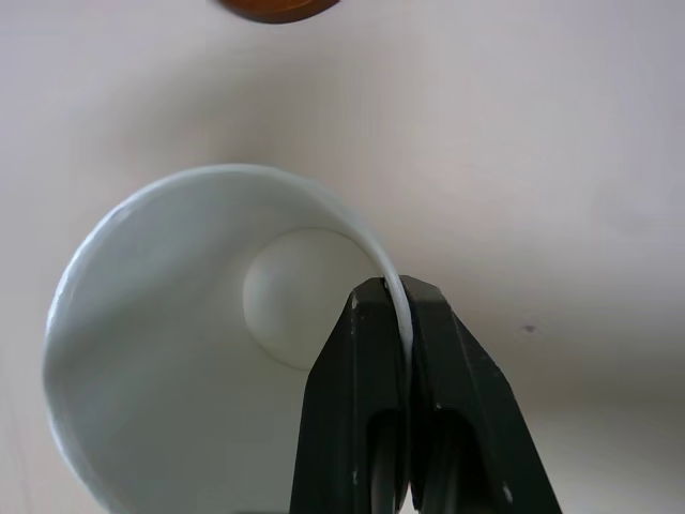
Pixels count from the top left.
Identify the one closer to the camera: point (x=457, y=361) or point (x=456, y=174). point (x=457, y=361)
What is the distance between the camera and point (x=90, y=356)? roughly 3.3 inches
What's the z-distance of point (x=126, y=472) from the camera? roughly 3.1 inches
Guess how far point (x=61, y=363) is from the lens. roughly 3.2 inches
From point (x=457, y=361), how far is point (x=456, y=174)? roughly 4.7 inches
Tell me how far into the scene point (x=468, y=341) sits, measured from the camera. roughly 2.7 inches
